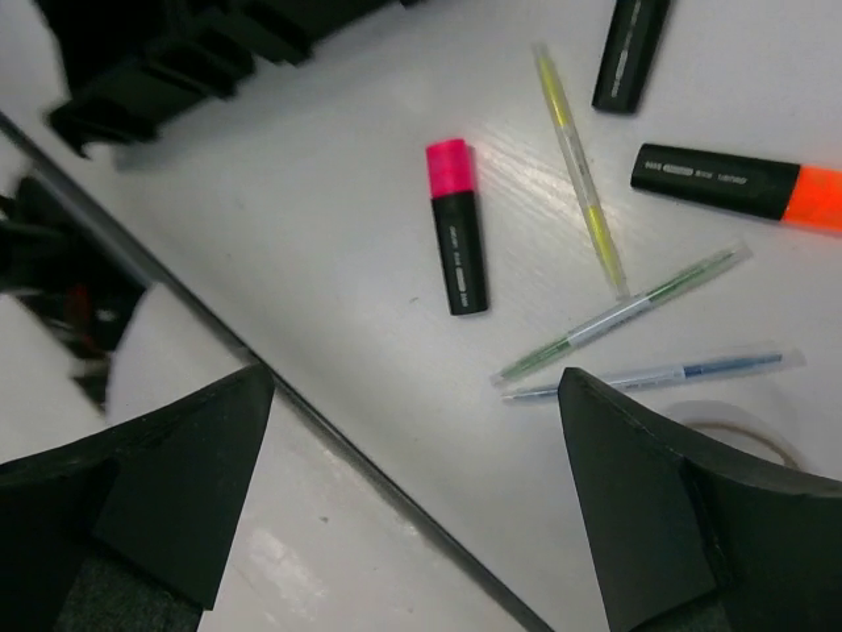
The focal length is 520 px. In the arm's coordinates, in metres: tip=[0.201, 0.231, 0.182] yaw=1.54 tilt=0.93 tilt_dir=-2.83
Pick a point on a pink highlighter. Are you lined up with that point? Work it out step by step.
Pink highlighter: at (449, 167)
Where the gripper would land if lowered vertically: (541, 340)
Error right in the picture ≈ -0.050 m
Error up in the picture ≈ 0.102 m
Picture right, in the arm's axes = (cos(yaw), sin(yaw)) = (cos(1.54), sin(1.54)) = (0.031, 1.000)
Picture up, in the arm's axes = (-sin(yaw), cos(yaw)) = (-1.000, 0.031)
Move = error right * picture right + error up * picture up = -0.050 * (0.031, 1.000) + 0.102 * (-1.000, 0.031) = (-0.104, -0.047) m
Target = tip + move = (0.201, 0.231) + (-0.104, -0.047) = (0.097, 0.184) m
Length of the move = sqrt((-0.104)^2 + (-0.047)^2) = 0.114 m
Lined up (within 0.02 m)? 0.114 >= 0.02, so no
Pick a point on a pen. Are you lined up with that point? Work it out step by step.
Pen: at (554, 92)
Where the gripper would land if lowered vertically: (541, 340)
Error right in the picture ≈ 0.009 m
Error up in the picture ≈ 0.140 m
Picture right, in the arm's axes = (cos(yaw), sin(yaw)) = (cos(1.54), sin(1.54)) = (0.031, 1.000)
Picture up, in the arm's axes = (-sin(yaw), cos(yaw)) = (-1.000, 0.031)
Move = error right * picture right + error up * picture up = 0.009 * (0.031, 1.000) + 0.140 * (-1.000, 0.031) = (-0.140, 0.013) m
Target = tip + move = (0.201, 0.231) + (-0.140, 0.013) = (0.061, 0.244) m
Length of the move = sqrt((-0.140)^2 + 0.013^2) = 0.141 m
Lined up (within 0.02 m)? 0.141 >= 0.02, so no
